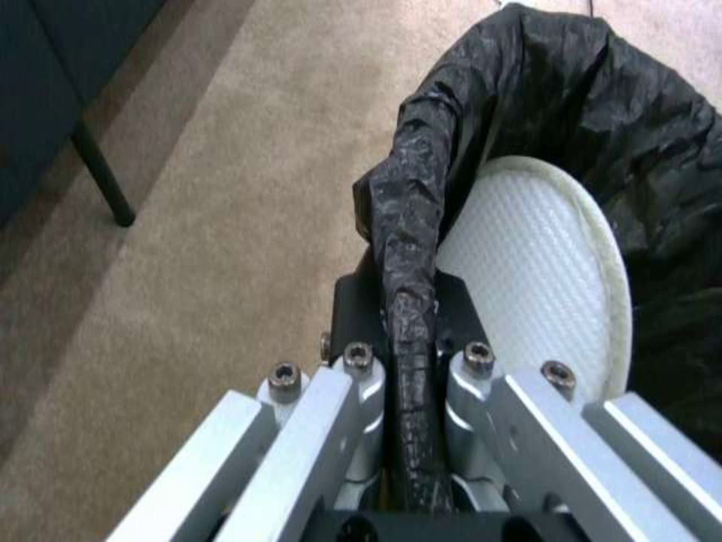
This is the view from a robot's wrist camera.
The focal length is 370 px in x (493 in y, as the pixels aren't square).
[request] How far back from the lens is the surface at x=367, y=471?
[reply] 93 millimetres
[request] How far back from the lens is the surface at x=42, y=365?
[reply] 490 millimetres
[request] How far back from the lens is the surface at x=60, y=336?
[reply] 507 millimetres
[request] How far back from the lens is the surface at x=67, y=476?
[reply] 447 millimetres
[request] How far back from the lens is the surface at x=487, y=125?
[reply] 153 millimetres
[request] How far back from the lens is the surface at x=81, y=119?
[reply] 430 millimetres
